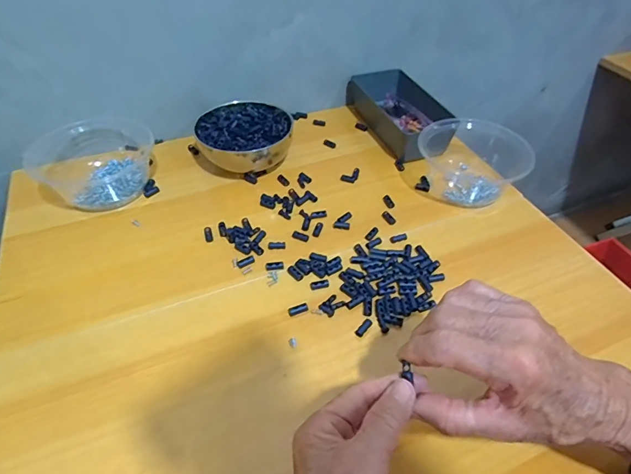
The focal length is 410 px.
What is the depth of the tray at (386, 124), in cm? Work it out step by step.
Edges: (346, 90), (421, 156)
True size ≈ 15.1 cm
Apparent size = √((421 - 346)² + (156 - 90)²) = 100 px
Distance from the camera = focal length · true size / apparent size = 410 · 15.1 / 100 = 61.9 cm
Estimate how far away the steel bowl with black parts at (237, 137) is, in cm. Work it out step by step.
Edges: (194, 137), (292, 137)
True size ≈ 13.2 cm
Apparent size = 292 - 194 = 98 px
Distance from the camera = focal length · true size / apparent size = 410 · 13.2 / 98 = 55.2 cm
